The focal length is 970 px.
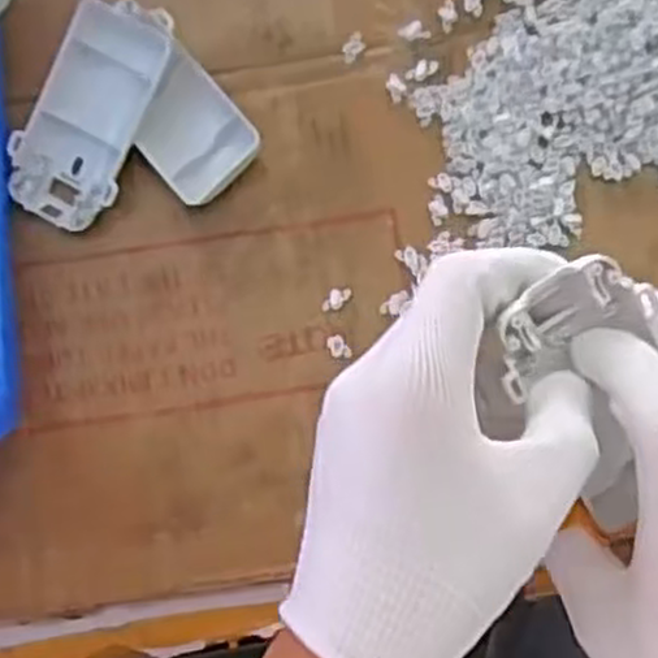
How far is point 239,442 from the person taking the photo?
428mm

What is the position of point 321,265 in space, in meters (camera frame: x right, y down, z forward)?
(-0.003, -0.028, 0.444)

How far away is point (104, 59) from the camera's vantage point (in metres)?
0.440

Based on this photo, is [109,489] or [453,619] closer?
[453,619]

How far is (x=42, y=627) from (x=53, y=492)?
0.196 feet

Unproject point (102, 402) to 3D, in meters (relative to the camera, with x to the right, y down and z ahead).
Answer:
(-0.102, 0.034, 0.439)

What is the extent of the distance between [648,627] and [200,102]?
0.290 meters

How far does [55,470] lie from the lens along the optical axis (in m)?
0.436

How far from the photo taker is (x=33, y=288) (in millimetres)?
449

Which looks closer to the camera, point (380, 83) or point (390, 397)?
point (390, 397)

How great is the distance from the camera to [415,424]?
27.5cm

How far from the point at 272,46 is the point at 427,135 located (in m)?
0.084

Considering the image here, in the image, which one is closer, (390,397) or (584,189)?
(390,397)

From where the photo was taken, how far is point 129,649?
1.377 feet

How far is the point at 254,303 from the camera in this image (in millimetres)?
443

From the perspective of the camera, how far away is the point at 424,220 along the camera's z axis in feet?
1.449

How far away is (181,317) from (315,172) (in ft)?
0.296

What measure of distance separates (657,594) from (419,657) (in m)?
0.078

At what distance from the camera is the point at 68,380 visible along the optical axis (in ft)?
1.453

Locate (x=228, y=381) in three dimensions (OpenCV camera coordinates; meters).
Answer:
(-0.045, 0.024, 0.435)

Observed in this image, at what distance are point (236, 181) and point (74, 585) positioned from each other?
0.196 meters
